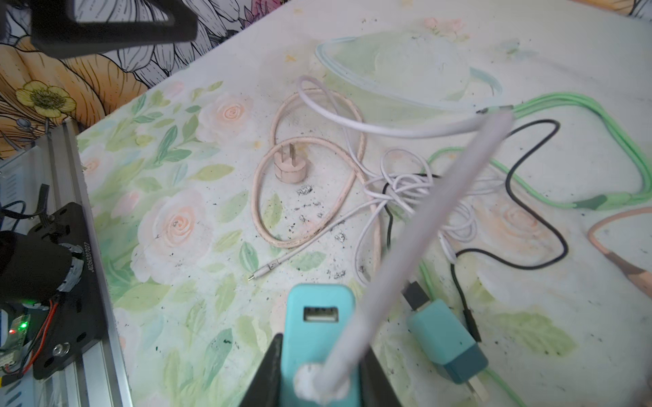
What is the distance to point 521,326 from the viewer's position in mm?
183

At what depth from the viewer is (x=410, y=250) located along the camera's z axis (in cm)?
6.3

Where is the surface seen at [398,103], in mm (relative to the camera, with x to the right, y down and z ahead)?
(104, -138, 300)

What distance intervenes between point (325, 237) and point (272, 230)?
6.2 centimetres

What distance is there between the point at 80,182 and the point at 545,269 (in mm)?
583

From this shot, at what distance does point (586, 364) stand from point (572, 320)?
28 millimetres

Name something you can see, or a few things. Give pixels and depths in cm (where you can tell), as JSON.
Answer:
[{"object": "blurred white cable", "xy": [423, 226]}, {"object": "teal plastic USB charger block", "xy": [306, 338], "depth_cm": 7.6}]

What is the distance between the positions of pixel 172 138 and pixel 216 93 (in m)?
0.100

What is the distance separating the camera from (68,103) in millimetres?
406

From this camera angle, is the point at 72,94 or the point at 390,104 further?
the point at 72,94

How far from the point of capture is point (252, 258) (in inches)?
9.70

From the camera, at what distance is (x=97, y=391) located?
218 millimetres

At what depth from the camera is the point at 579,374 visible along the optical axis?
0.542 feet

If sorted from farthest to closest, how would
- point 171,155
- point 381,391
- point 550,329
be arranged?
point 171,155 → point 550,329 → point 381,391

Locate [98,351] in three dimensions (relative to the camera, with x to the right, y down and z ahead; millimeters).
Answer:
(-228, 131, 234)

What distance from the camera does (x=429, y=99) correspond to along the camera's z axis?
11.58 inches

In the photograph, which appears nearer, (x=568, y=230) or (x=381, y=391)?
(x=381, y=391)

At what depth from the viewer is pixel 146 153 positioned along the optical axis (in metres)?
0.345
